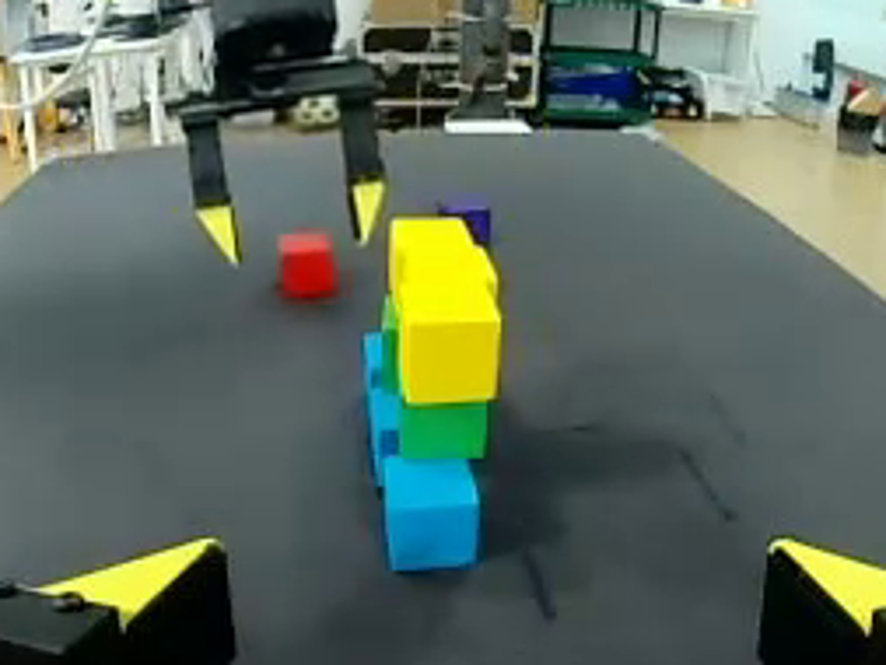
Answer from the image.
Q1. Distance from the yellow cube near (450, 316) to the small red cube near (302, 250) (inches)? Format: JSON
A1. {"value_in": 8.8}

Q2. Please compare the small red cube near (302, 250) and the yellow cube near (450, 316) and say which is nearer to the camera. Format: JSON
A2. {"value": "yellow cube"}

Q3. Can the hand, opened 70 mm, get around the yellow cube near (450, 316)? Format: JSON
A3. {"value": true}

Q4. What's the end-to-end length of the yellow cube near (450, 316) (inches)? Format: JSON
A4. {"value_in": 1.9}

